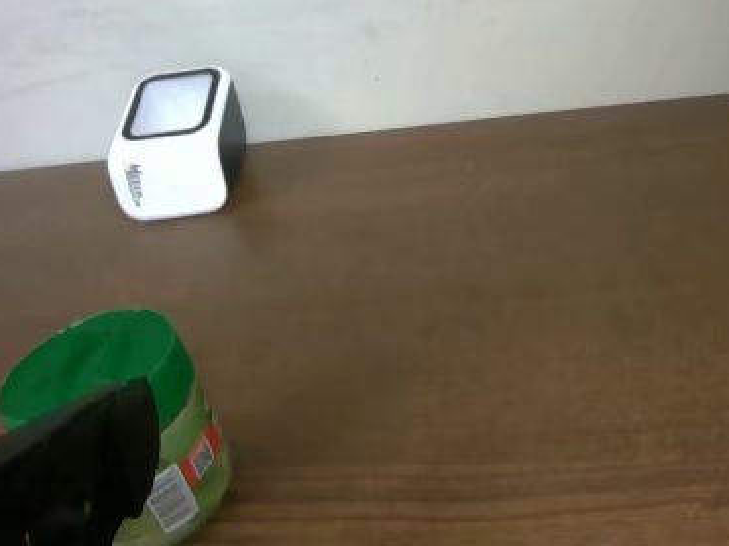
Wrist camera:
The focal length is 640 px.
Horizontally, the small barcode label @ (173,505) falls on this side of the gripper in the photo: left
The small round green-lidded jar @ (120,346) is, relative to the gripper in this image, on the left.
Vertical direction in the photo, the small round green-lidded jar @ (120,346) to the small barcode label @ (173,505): down.
